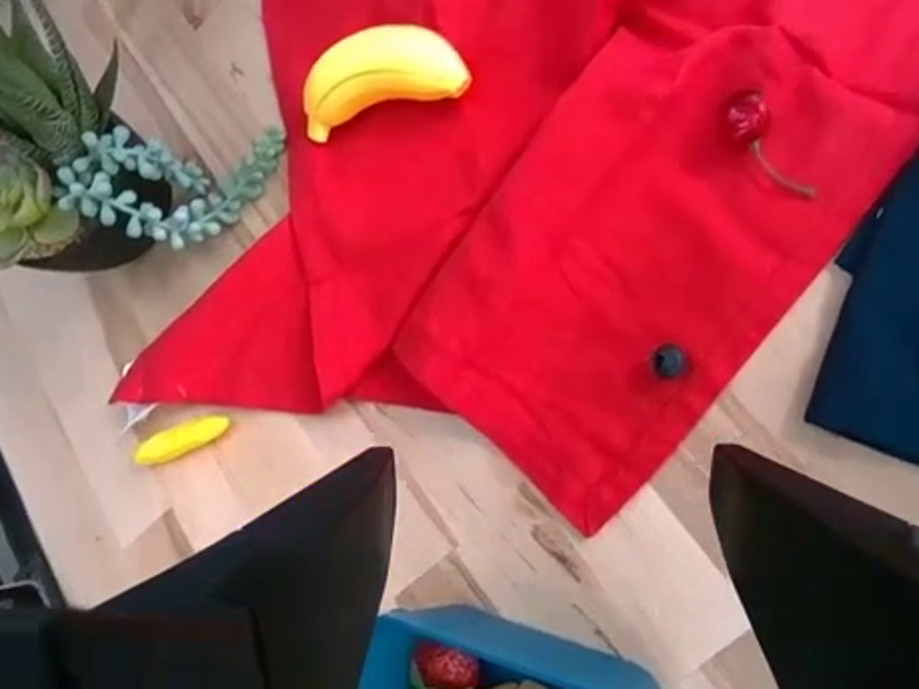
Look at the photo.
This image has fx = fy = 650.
Relative to the cherry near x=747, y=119, tell me if the banana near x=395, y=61 is right or left in the image.
A. right
B. left
=> B. left
Assess: does a 9 cm forward motion of the gripper leave the fingertips short of the cherry?
A. No
B. Yes
=> B. Yes
